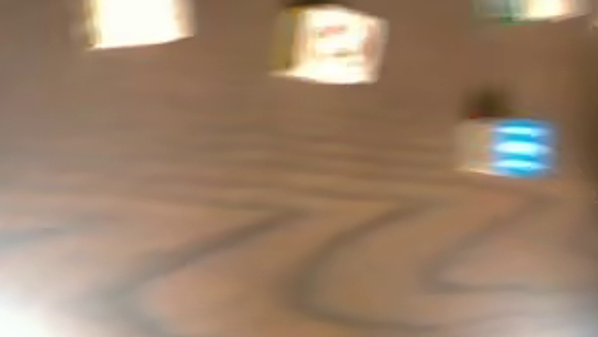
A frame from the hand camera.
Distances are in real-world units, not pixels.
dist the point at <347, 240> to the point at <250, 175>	0.072 m
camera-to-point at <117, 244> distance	0.276 m
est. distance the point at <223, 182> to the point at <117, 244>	0.057 m
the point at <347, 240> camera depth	0.341 m
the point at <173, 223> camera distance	0.288 m
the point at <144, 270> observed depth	0.284 m
